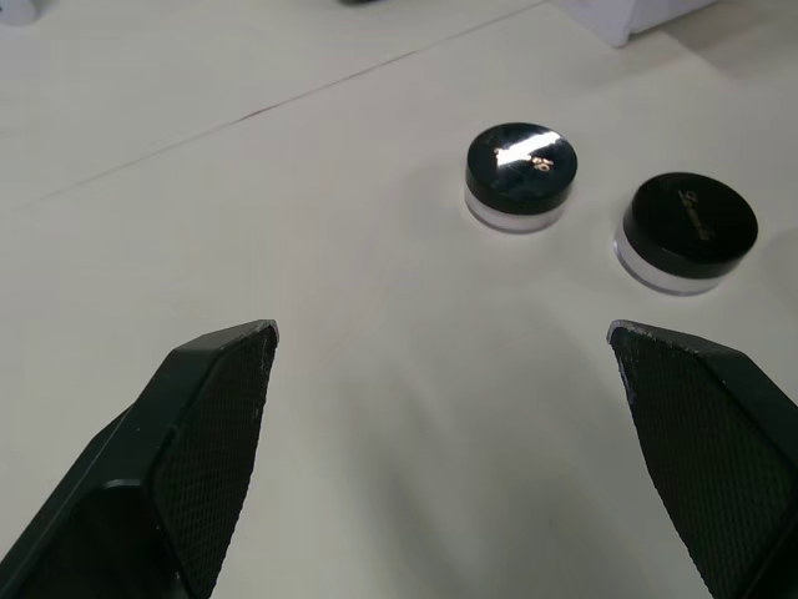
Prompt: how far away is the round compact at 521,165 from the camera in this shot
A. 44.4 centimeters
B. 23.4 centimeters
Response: B.

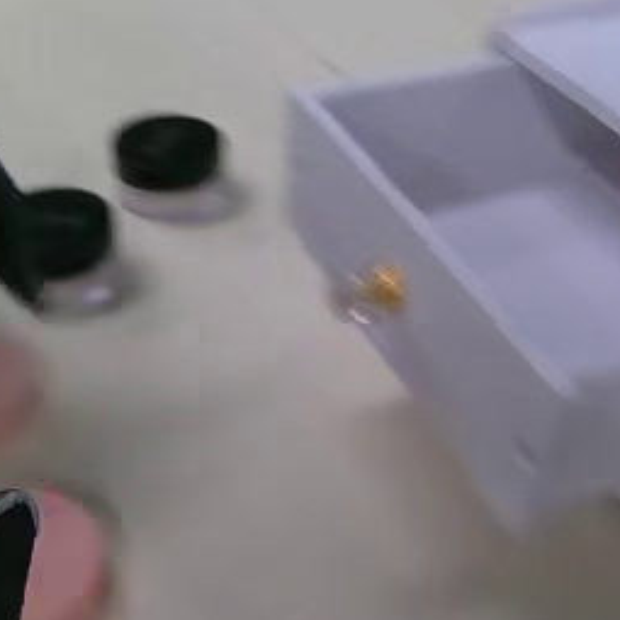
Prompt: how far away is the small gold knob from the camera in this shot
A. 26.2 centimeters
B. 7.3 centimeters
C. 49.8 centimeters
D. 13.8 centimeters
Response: A.

